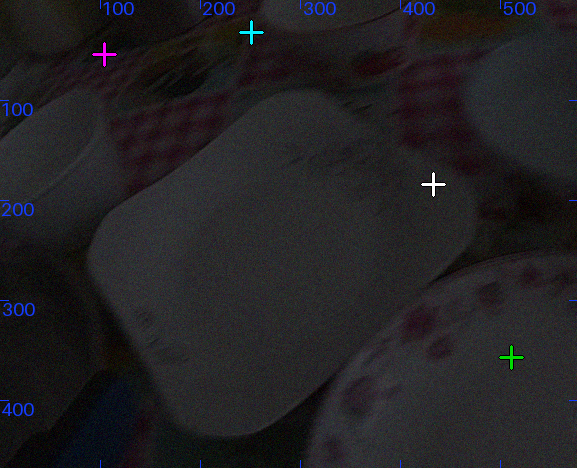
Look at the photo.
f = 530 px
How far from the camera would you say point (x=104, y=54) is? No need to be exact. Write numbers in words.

Fifty-four centimetres.

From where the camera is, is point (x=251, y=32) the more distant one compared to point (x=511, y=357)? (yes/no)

Yes.

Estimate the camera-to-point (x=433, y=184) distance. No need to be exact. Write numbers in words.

Twenty-four centimetres.

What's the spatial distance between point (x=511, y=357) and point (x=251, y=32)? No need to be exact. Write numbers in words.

Thirty-six centimetres.

